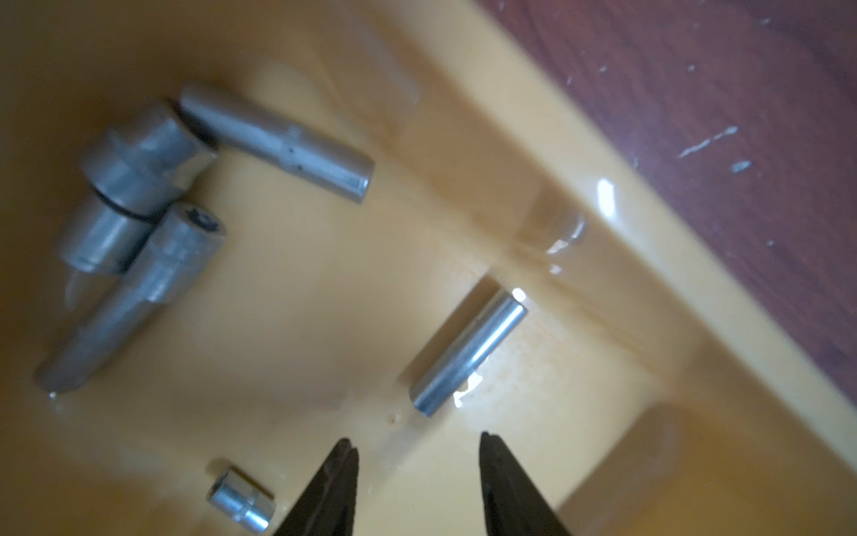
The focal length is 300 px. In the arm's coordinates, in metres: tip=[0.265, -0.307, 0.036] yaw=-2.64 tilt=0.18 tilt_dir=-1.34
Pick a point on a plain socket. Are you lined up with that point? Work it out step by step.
Plain socket: at (468, 355)
Spot straight below the gripper: (421, 410)
Error right in the image ≈ 0.016 m
Error up in the image ≈ 0.020 m
Image right, in the arm's axes = (cos(yaw), sin(yaw)) = (cos(-2.64), sin(-2.64)) = (-0.877, -0.481)
Image up, in the arm's axes = (-sin(yaw), cos(yaw)) = (0.481, -0.877)
Move = error right × image right + error up × image up = 0.016 × (-0.877, -0.481) + 0.020 × (0.481, -0.877) = (-0.004, -0.025) m
New position = tip + move = (0.265, -0.307) + (-0.004, -0.025) = (0.261, -0.332) m
Length of the move = √((-0.004)² + (-0.025)²) = 0.025 m
Lined up (within 0.02 m)? 0.025 ≥ 0.02, so no
